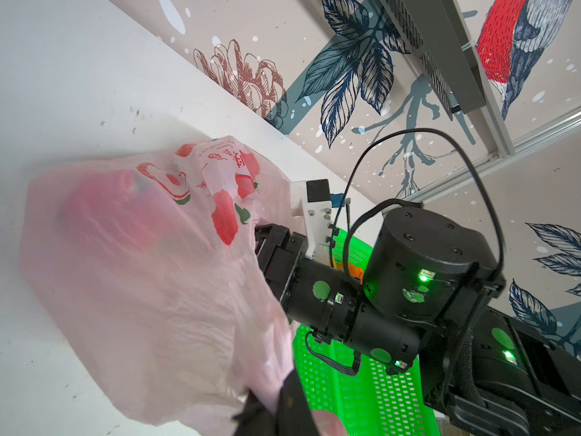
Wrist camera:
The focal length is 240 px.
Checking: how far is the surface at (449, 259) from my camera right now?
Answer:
5.9 inches
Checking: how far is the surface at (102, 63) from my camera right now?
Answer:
14.2 inches
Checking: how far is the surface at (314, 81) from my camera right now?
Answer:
24.0 inches
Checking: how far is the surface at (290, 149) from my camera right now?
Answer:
27.0 inches
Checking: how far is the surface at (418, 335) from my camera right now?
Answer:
7.5 inches
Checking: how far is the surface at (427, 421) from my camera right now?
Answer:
17.1 inches
